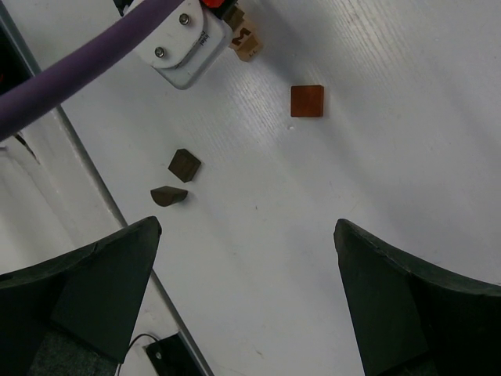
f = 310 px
Query: To get to the small dark brown wooden cube @ (183, 164) in this view, which way must the reddish-brown square wooden block @ (306, 100) slide, left or right? Return JSON.
Result: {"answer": "left"}
Query: in the picture, is the small dark brown wooden cube @ (183, 164) down or up relative to the reddish-brown square wooden block @ (306, 100)? Return JSON.
Result: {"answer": "down"}
